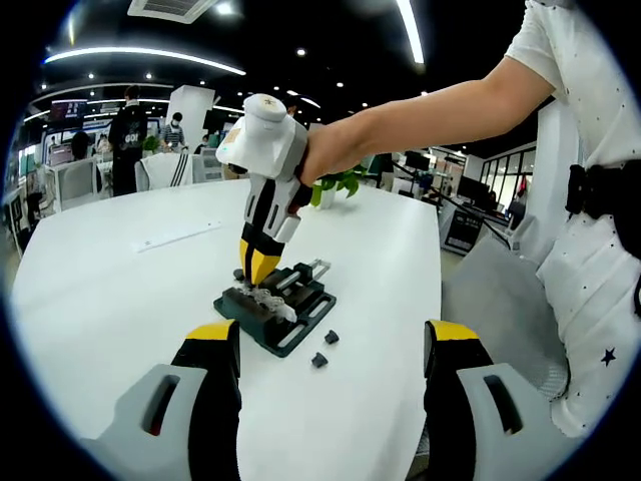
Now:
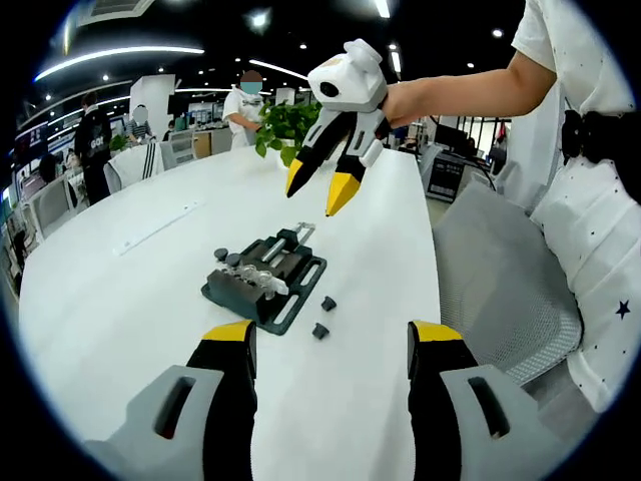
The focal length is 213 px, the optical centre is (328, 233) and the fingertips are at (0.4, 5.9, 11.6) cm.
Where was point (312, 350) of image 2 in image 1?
[311, 376]
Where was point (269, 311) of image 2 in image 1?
[275, 334]
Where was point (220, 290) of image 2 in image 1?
[233, 306]
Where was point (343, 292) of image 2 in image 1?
[347, 329]
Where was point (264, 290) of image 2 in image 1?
[274, 314]
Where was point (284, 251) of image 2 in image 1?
[298, 283]
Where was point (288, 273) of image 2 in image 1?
[299, 303]
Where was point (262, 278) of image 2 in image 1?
[275, 303]
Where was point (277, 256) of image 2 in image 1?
[291, 286]
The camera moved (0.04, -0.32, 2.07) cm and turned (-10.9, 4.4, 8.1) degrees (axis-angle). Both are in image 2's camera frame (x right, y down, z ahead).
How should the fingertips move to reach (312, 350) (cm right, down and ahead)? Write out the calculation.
Same point in image 1: (311, 376)
Lens distortion: too large to triangulate
Depth ≈ 20.5 cm
Right of the camera ≈ -1.7 cm
Down from the camera ≈ 12.6 cm
Offset = (right, down, depth) − fingertips = (-1.7, 12.6, 20.5) − (0.4, 5.9, 11.6) = (-2.1, 6.7, 8.9) cm
Between the fingers? no
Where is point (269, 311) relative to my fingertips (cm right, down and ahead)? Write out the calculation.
Same point in image 1: (275, 334)
Lens distortion: too large to triangulate
Depth ≈ 23.3 cm
Right of the camera ≈ -6.9 cm
Down from the camera ≈ 9.1 cm
Offset = (right, down, depth) − fingertips = (-6.9, 9.1, 23.3) − (0.4, 5.9, 11.6) = (-7.3, 3.2, 11.7) cm
Between the fingers? no
